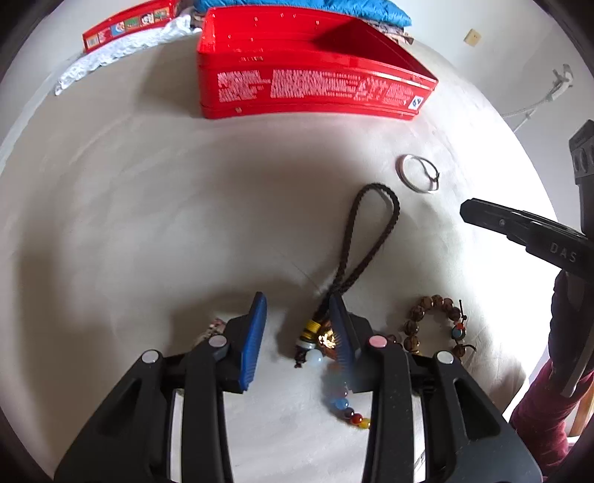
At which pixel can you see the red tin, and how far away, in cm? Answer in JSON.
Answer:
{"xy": [308, 89], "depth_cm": 16.7}

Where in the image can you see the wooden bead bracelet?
(437,326)

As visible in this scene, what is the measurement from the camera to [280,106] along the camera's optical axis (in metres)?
0.179

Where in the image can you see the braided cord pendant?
(365, 237)

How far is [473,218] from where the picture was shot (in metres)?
0.137

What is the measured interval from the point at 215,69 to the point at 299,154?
97mm

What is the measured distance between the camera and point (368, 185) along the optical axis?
0.169m

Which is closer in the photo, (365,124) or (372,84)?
(372,84)

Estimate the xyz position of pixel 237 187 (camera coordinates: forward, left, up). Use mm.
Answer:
(151, 42, 39)

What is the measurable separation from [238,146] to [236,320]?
131 millimetres

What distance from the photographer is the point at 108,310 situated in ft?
0.348

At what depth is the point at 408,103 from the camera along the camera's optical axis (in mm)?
198

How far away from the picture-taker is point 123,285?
114mm

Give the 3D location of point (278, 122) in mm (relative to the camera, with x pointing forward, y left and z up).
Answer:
(180, 18, 108)

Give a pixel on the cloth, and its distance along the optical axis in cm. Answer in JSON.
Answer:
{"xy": [482, 260], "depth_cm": 17.6}

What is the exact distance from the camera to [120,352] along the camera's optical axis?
0.099m

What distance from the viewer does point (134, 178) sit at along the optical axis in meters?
0.139

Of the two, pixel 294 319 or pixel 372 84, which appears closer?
pixel 294 319

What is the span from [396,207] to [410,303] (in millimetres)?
74

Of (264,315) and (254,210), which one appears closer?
(264,315)

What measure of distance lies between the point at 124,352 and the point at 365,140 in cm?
25.4
